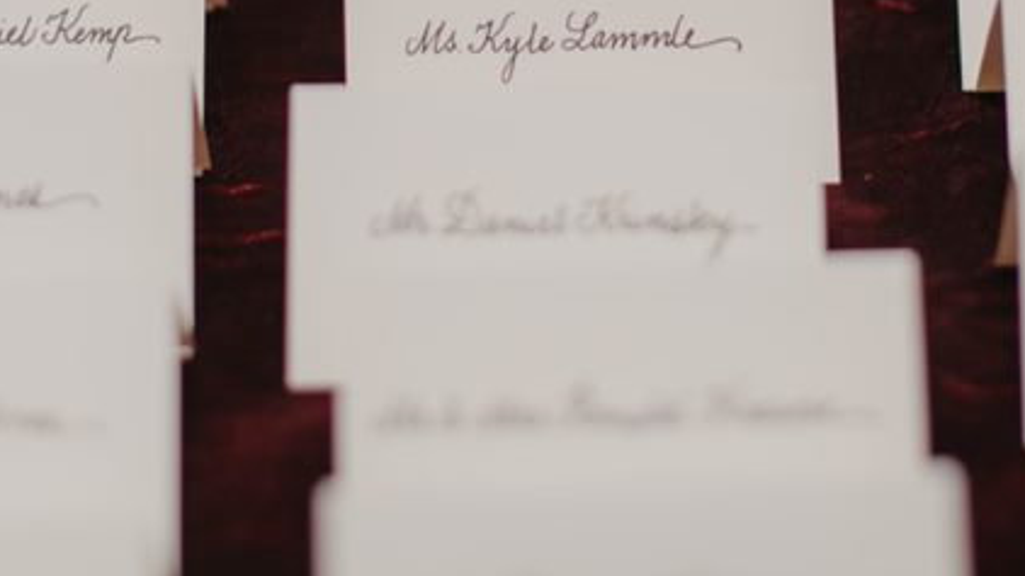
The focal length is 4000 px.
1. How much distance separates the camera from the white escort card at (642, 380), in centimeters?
65.8
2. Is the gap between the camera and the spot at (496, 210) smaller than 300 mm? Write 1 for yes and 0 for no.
0
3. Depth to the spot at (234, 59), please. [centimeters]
78.5
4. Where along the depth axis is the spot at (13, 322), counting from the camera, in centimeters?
66.1
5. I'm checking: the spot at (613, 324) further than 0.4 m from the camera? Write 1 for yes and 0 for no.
1
